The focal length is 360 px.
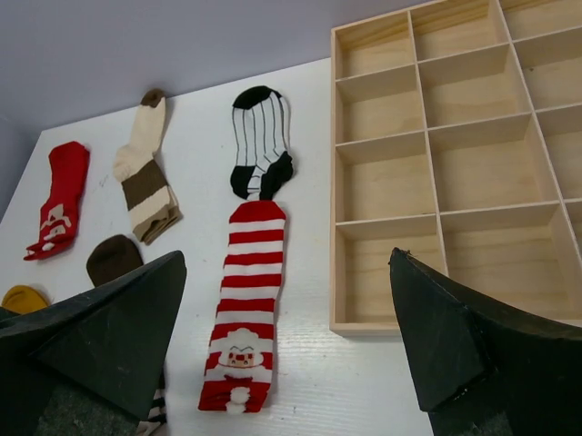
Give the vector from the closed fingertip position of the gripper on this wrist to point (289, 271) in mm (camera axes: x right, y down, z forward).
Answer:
(-6, 50, 296)

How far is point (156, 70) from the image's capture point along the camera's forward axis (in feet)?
2.08

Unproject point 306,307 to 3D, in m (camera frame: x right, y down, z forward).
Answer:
(0.009, 0.107, 0.418)

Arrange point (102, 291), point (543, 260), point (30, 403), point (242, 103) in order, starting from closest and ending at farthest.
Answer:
point (30, 403), point (102, 291), point (543, 260), point (242, 103)

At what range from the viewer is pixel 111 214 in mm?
599

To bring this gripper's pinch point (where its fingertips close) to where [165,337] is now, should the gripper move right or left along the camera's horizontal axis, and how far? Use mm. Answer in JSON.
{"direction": "left", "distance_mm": 43}

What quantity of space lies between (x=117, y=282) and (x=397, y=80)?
46.4 cm

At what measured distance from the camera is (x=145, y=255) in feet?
1.77

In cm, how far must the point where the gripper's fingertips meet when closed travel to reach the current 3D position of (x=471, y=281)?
28.9

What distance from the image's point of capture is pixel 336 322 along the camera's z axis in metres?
0.35

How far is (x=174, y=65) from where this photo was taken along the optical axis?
622mm

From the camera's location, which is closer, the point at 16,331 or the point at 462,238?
the point at 16,331

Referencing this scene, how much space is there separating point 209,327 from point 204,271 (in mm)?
78

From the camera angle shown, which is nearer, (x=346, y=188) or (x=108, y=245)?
(x=346, y=188)

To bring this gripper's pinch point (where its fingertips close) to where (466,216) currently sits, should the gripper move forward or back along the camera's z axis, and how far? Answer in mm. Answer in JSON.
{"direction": "forward", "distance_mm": 211}

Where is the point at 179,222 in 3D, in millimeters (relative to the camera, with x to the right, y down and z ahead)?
(-180, 9, 540)

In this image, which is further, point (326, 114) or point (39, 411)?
point (326, 114)

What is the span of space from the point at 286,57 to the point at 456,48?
260 millimetres

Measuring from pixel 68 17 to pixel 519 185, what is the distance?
2.233 feet

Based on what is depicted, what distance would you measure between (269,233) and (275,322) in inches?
4.44

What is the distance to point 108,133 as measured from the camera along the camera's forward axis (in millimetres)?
704

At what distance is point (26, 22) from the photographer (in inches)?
22.08

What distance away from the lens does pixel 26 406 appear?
0.07 metres

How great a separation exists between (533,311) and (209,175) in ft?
1.49

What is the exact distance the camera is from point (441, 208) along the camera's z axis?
41.0cm

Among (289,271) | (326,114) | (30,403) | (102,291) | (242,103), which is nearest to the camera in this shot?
(30,403)

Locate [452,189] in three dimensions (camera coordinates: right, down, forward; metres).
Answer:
(0.179, -0.031, 0.415)
